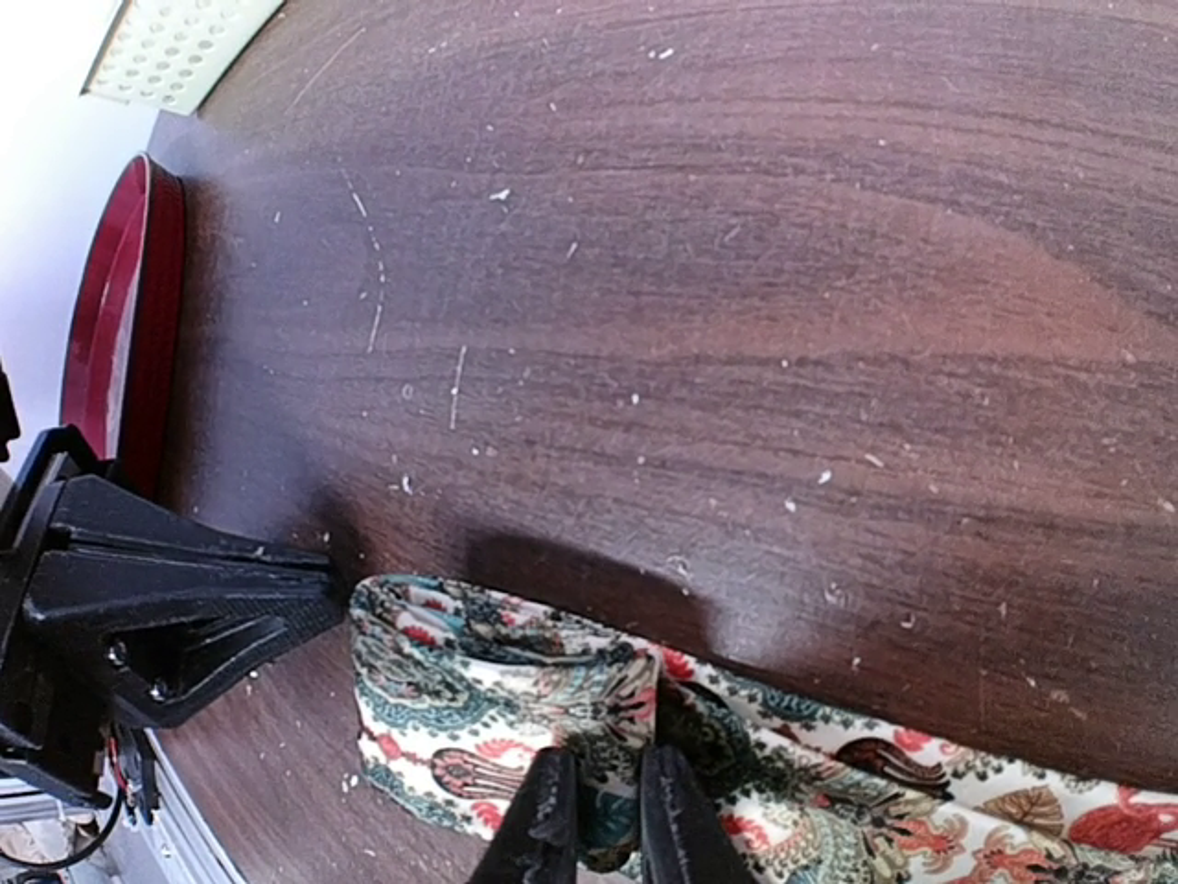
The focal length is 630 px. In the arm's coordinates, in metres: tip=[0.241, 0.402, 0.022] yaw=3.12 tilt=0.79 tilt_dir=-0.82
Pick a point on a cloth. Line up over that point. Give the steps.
Cloth: pixel (475, 676)
Going straight down, the gripper lands at: (608, 774)
Offset right in the picture ≈ -0.015 m
Offset up in the picture ≈ 0.018 m
Picture right, in the arm's axes = (cos(yaw), sin(yaw)) = (cos(3.12), sin(3.12)) = (-1.000, 0.022)
Picture up, in the arm's axes = (-sin(yaw), cos(yaw)) = (-0.022, -1.000)
Move = offset right * picture right + offset up * picture up = -0.015 * (-1.000, 0.022) + 0.018 * (-0.022, -1.000) = (0.015, -0.018) m
Target = tip + move = (0.241, 0.402) + (0.015, -0.018) = (0.256, 0.384) m
Distance to move = sqrt(0.015^2 + (-0.018)^2) = 0.023 m
Lined up before moving (within 0.02 m)? 0.023 >= 0.02, so no
